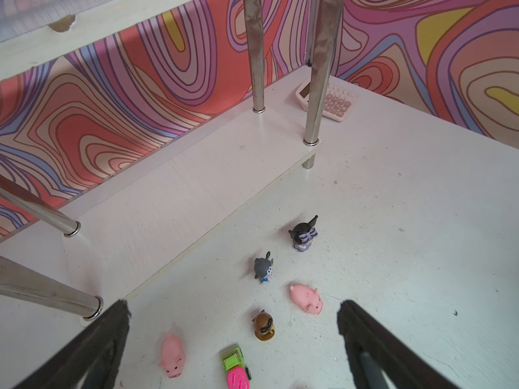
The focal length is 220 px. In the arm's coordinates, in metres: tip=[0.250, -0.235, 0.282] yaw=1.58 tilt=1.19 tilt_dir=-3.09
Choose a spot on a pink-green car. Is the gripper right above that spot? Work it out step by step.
Pink-green car: at (236, 366)
Going straight down, the gripper lands at: (257, 367)
Offset right in the image: about -0.026 m
Offset up in the image: about -0.001 m
Image right, in the arm's axes = (cos(yaw), sin(yaw)) = (cos(1.58), sin(1.58)) = (-0.009, 1.000)
Image up, in the arm's axes = (-sin(yaw), cos(yaw)) = (-1.000, -0.009)
Move = offset right * image right + offset up * image up = -0.026 * (-0.009, 1.000) + (-0.001) * (-1.000, -0.009) = (0.001, -0.026) m
New position = tip + move = (0.250, -0.235) + (0.001, -0.026) = (0.251, -0.261) m
Length of the move = sqrt(0.001^2 + (-0.026)^2) = 0.026 m
Lined up (within 0.02 m)? 0.026 >= 0.02, so no
